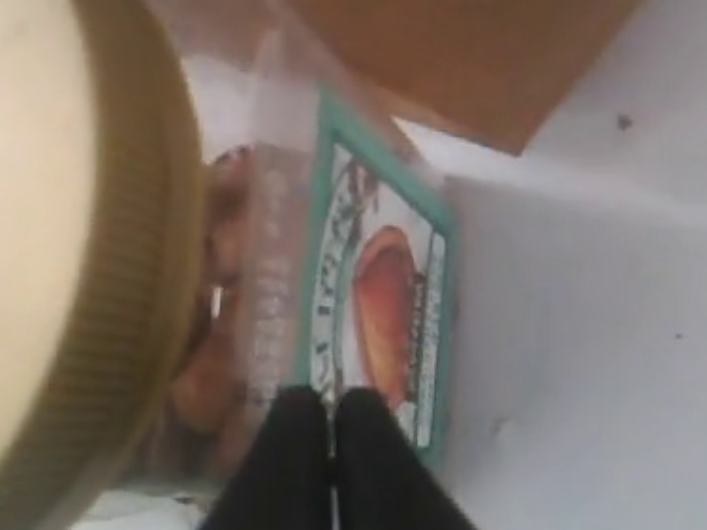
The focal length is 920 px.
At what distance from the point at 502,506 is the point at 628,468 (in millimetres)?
30

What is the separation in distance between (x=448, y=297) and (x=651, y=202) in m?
0.05

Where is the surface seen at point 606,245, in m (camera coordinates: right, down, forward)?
(0.061, -0.005, 0.227)

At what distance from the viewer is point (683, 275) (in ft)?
0.72

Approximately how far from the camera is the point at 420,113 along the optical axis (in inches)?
9.05

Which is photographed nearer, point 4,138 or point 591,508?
point 4,138

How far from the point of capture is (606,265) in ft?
0.74

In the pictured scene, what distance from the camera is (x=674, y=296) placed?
0.723ft

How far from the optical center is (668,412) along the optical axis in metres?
0.21

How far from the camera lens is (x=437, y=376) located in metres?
0.21

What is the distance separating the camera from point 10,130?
80 mm

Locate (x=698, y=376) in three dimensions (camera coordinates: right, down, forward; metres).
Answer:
(0.078, 0.025, 0.215)

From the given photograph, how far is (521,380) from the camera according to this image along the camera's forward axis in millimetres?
225

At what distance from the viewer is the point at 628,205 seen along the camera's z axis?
0.749 ft

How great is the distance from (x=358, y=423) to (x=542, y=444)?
0.12 m

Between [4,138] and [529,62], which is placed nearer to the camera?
[4,138]

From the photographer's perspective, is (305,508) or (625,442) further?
(625,442)

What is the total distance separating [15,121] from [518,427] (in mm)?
166

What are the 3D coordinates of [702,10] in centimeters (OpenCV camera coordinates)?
(8.6, -6.3, 23.5)

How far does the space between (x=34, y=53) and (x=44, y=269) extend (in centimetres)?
2.0
